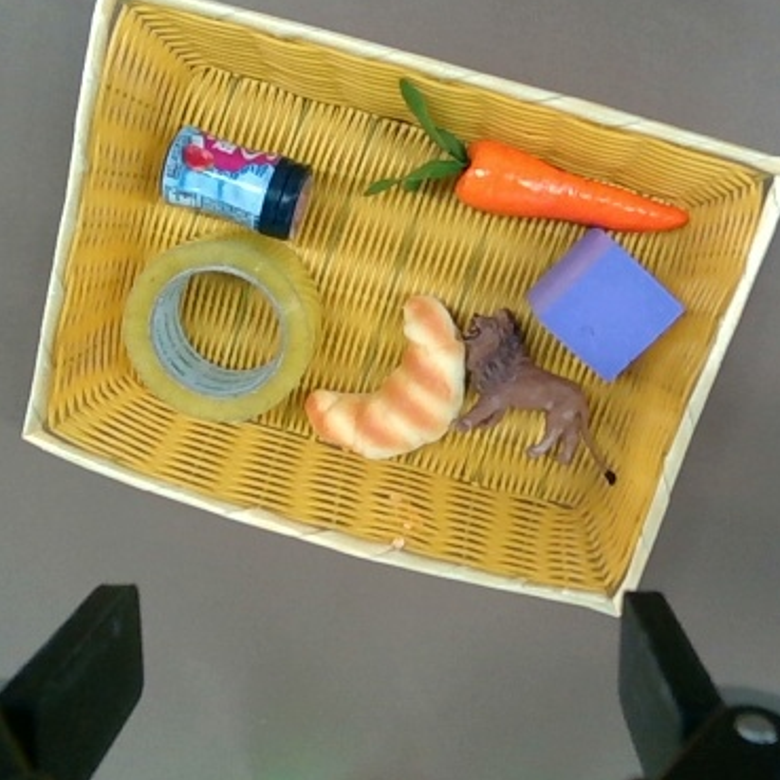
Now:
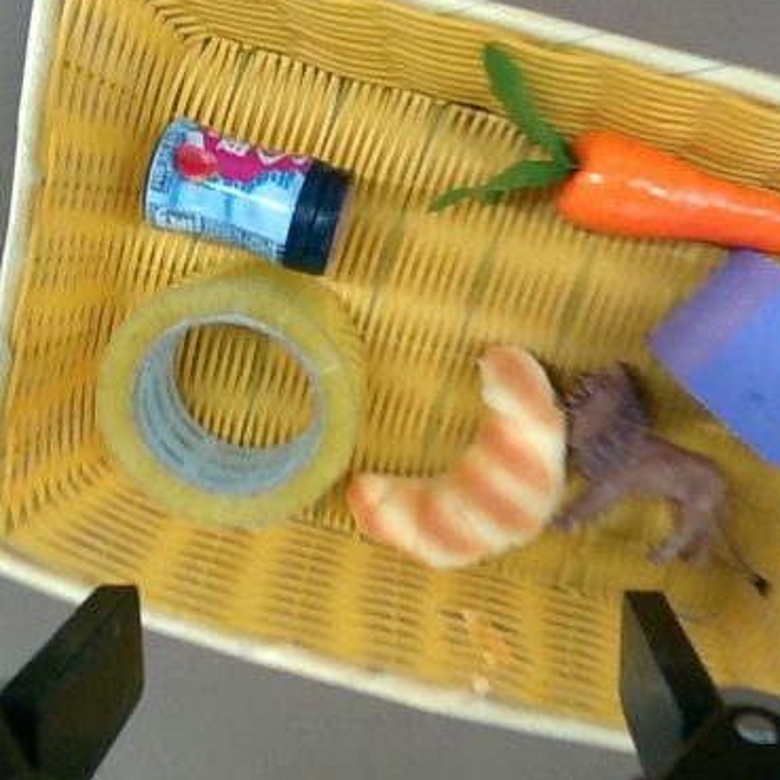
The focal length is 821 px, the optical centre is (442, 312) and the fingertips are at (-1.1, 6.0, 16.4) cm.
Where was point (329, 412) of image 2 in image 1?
[289, 337]
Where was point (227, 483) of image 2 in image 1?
[216, 389]
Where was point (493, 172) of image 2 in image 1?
[413, 167]
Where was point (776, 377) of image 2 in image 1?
[605, 316]
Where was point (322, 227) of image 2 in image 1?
[285, 204]
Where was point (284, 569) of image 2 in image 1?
[257, 459]
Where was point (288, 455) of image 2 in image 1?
[261, 372]
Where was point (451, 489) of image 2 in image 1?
[379, 399]
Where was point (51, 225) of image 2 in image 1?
[94, 200]
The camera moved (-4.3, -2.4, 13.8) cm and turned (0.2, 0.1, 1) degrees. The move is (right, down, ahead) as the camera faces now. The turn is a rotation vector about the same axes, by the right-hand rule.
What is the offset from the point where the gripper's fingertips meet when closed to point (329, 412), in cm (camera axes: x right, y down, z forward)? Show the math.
In image 1: (289, 337)
Lens distortion: small
Corrected for the turn = (289, 337) rotated by (-0.2, -0.1, -1) degrees = (288, 343)
Parallax in y = 343 - 412 = -69 px
Pixels from centre = 343 - 312 = 31 px
Depth = (focal length * move down - pixels from centre * move ahead) / parallax = (821 * (-2.4) - 31 * 13.8) / (-69) = (-1970.4 - 427.8) / (-69) = -2398.2 / (-69) = 34.8 cm
Right of the camera = (x - centre x) * depth / focal length = (329 - 442) * 34.8 / 821 = -4.8 cm
Down from the camera = (y - centre y) * depth / focal length = (412 - 312) * 34.8 / 821 = 4.2 cm
Offset = (right, down, depth) - fingertips = (-4.8, 4.2, 34.8) - (-1.1, 6.0, 16.4) = (-3.7, -1.8, 18.4) cm
Between the fingers? no
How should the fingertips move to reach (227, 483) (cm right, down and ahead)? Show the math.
In image 1: (216, 389)
Lens distortion: small
Corrected for the turn = (216, 389) rotated by (-0.2, -0.1, -1) degrees = (216, 396)
Parallax in y = 396 - 483 = -87 px
Pixels from centre = 396 - 312 = 84 px
Depth = (focal length * move down - pixels from centre * move ahead) / parallax = (821 * (-2.4) - 84 * 13.8) / (-87) = (-1970.4 - 1159.2) / (-87) = -3129.6 / (-87) = 36.0 cm
Right of the camera = (x - centre x) * depth / focal length = (227 - 442) * 36.0 / 821 = -9.4 cm
Down from the camera = (y - centre y) * depth / focal length = (483 - 312) * 36.0 / 821 = 7.5 cm
Offset = (right, down, depth) - fingertips = (-9.4, 7.5, 36.0) - (-1.1, 6.0, 16.4) = (-8.3, 1.5, 19.6) cm
Between the fingers? no
